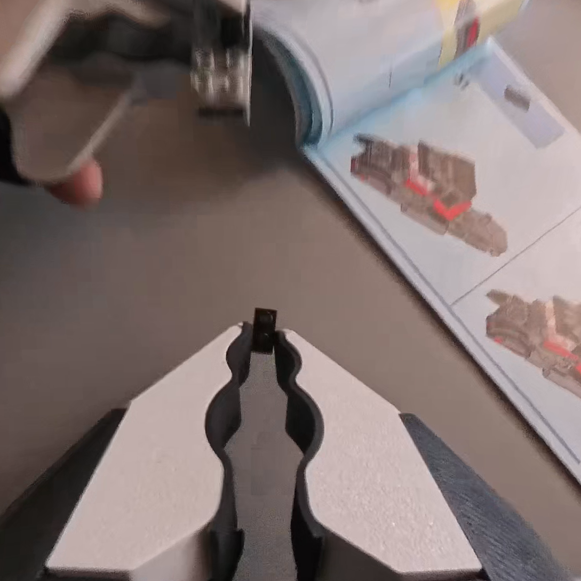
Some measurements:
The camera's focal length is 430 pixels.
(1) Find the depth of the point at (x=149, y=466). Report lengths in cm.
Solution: 7.5 cm
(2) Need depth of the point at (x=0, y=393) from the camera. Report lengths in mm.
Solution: 153 mm
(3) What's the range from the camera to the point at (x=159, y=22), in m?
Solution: 0.152 m
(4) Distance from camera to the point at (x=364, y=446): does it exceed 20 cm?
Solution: No
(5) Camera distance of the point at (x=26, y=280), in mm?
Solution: 172 mm
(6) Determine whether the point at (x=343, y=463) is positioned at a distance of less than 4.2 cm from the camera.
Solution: No
